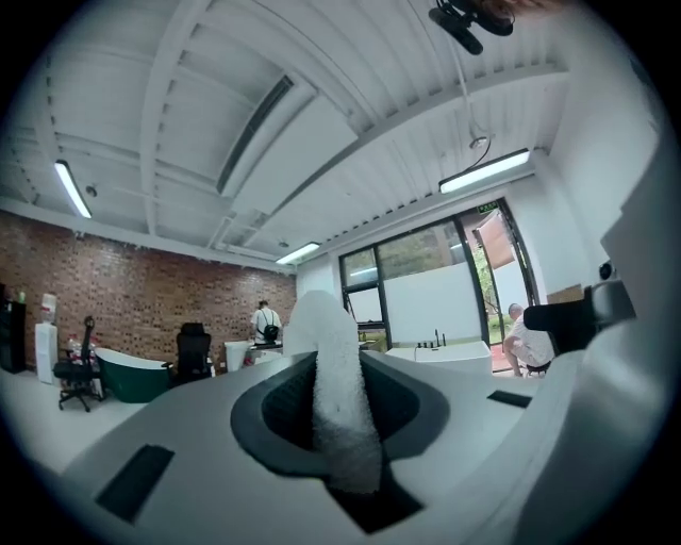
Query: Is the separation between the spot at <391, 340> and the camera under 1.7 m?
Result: Nope.
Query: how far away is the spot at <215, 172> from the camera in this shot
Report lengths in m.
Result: It's roughly 1.488 m from the lens.
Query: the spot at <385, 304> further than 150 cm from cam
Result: Yep.
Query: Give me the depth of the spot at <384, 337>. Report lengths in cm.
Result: 295.9 cm.
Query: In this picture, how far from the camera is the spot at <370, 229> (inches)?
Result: 119.5 in.
